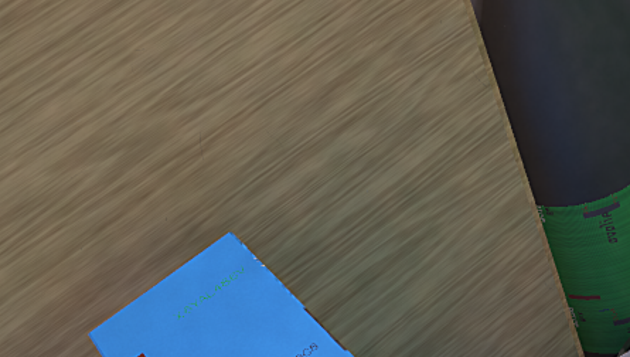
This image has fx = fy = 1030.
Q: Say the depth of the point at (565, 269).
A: Approximately 52 centimetres
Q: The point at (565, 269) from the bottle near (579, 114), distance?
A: Approximately 10 centimetres
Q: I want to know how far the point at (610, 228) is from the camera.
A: Approximately 49 centimetres
